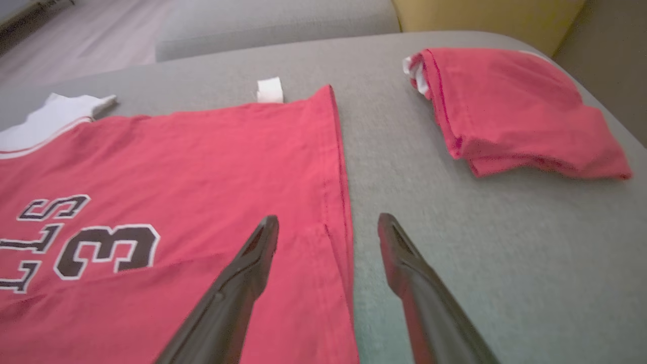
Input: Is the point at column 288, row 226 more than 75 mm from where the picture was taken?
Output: yes
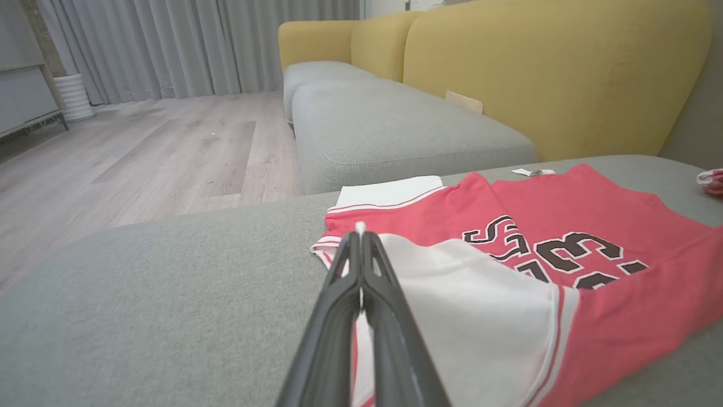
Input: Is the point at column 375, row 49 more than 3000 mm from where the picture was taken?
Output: no
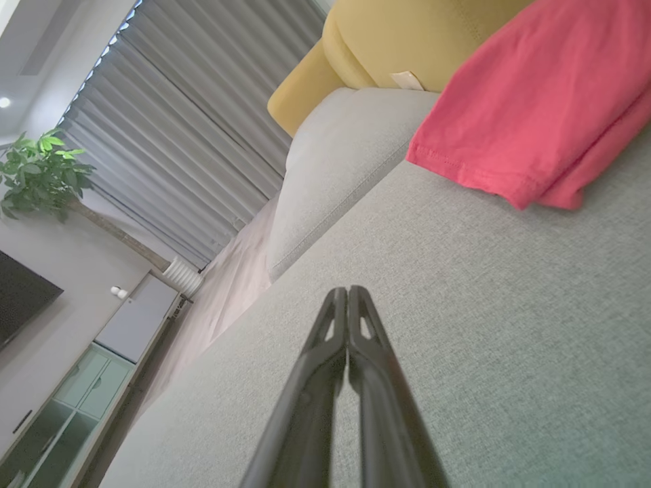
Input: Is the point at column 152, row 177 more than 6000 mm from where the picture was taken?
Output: no
